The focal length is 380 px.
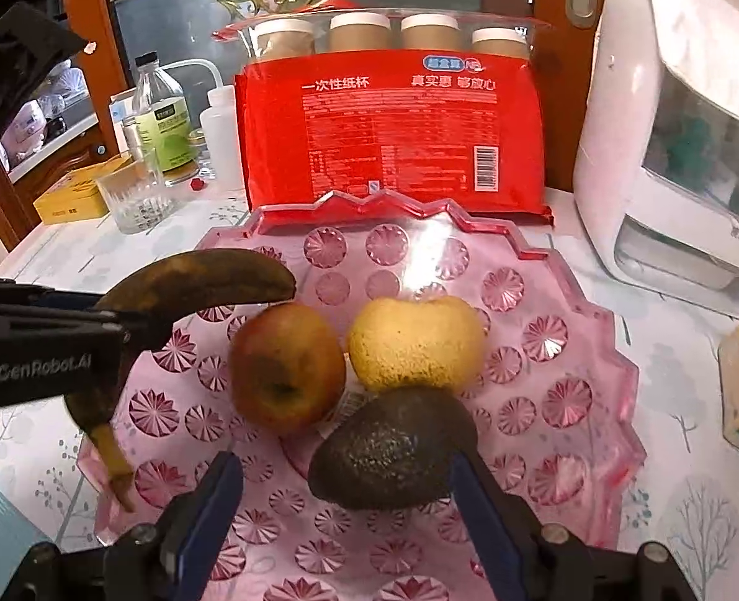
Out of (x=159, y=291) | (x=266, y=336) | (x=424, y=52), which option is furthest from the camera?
(x=424, y=52)

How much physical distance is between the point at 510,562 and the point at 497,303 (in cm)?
18.2

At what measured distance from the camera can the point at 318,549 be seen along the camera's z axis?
0.14 metres

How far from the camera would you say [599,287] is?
0.30 meters

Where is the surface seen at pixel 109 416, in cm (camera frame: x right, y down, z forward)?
(-11.4, 4.7, 13.1)

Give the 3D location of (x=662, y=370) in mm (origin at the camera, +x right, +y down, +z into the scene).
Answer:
(235, 45, 232)

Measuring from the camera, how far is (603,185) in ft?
0.93

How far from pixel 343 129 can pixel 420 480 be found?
27.1cm

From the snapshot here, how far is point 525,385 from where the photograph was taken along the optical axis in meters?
0.20

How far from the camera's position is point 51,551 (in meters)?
0.05

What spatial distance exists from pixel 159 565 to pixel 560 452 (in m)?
0.17

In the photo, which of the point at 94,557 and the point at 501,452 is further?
the point at 501,452

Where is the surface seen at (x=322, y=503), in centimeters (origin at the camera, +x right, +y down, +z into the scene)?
(-2.3, 10.2, 17.1)

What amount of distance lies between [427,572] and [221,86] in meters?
0.47

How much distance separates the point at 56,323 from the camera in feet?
0.29

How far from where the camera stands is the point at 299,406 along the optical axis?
0.18 m

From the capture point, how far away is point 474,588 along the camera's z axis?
106mm

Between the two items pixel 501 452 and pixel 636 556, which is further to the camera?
pixel 501 452

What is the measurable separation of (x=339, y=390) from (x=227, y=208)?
0.30m

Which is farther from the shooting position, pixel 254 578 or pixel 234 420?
pixel 234 420

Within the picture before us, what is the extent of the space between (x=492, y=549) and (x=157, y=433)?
0.16 m

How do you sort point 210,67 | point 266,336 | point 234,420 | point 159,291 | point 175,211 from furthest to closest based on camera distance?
point 175,211, point 210,67, point 234,420, point 266,336, point 159,291

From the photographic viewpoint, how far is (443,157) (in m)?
0.31
